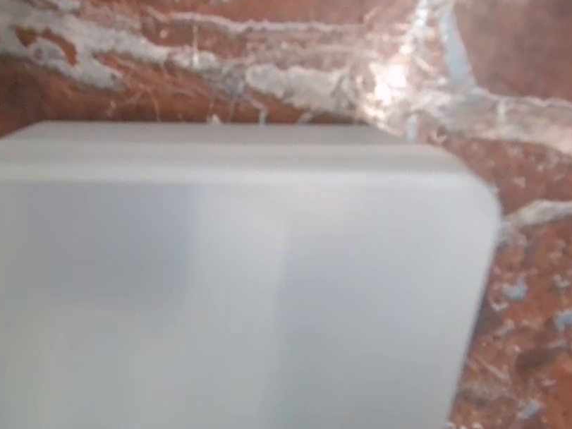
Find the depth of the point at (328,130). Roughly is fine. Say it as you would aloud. eight centimetres
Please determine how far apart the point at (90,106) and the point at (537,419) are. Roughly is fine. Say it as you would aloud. eleven centimetres
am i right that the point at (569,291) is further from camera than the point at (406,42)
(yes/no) yes
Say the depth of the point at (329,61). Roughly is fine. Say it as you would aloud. eight centimetres
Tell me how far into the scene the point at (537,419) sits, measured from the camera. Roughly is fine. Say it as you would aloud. eleven centimetres
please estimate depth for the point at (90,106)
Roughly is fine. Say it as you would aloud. seven centimetres
